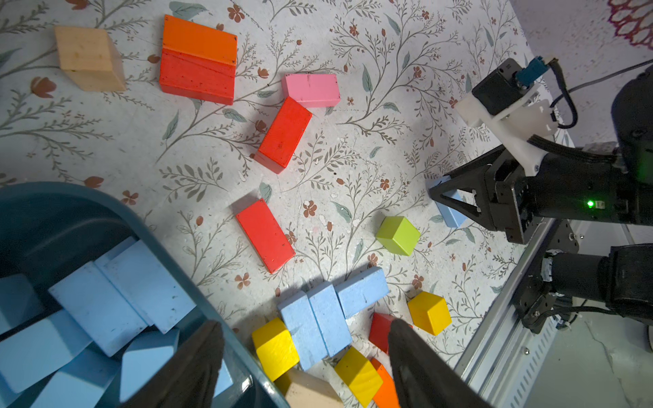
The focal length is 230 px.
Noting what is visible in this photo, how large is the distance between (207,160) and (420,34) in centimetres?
32.0

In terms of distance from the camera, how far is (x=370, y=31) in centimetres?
28.1

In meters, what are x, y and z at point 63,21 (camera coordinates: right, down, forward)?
(-0.192, -0.132, 0.176)

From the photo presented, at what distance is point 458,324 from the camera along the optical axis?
30.1 centimetres

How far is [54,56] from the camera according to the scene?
17.3cm

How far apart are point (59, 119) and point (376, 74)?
0.990 ft

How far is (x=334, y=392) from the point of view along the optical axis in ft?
0.706

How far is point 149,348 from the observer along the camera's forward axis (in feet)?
0.516

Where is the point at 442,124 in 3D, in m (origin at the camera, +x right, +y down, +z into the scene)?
(0.181, -0.099, 0.313)

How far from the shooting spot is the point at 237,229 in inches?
8.20

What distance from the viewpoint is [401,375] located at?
0.085 metres

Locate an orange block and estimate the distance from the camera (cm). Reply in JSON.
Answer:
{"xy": [199, 39], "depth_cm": 19.7}

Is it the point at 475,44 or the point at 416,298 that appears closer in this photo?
the point at 416,298

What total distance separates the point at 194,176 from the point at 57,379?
145 mm

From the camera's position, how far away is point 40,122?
16.6 cm

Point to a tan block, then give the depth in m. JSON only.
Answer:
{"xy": [87, 58], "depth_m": 0.157}

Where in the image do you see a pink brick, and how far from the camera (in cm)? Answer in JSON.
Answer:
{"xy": [311, 90], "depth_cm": 23.1}

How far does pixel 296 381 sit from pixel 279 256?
0.329ft

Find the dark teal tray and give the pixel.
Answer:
[141,228]

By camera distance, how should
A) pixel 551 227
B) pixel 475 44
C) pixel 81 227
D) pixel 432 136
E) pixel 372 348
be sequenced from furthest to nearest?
1. pixel 551 227
2. pixel 475 44
3. pixel 432 136
4. pixel 372 348
5. pixel 81 227

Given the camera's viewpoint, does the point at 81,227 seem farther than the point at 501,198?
No

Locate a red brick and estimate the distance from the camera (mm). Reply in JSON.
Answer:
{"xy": [265, 235], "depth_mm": 204}

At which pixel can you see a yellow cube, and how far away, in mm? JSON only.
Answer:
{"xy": [275, 347], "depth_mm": 192}
